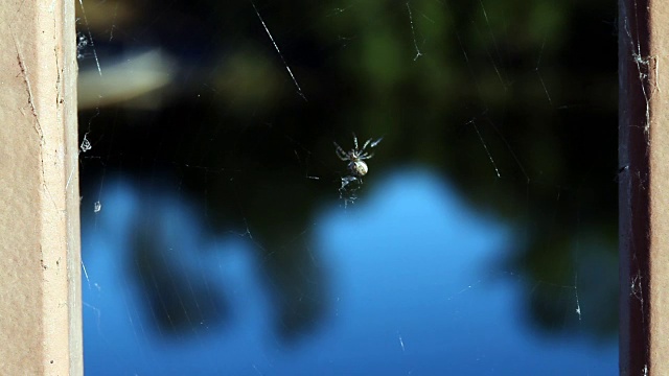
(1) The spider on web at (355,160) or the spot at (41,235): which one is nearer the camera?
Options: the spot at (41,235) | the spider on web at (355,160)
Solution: the spot at (41,235)
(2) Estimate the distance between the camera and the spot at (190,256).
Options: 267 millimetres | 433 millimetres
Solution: 267 millimetres
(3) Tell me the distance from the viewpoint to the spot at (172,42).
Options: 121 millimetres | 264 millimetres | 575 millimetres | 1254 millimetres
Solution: 264 millimetres
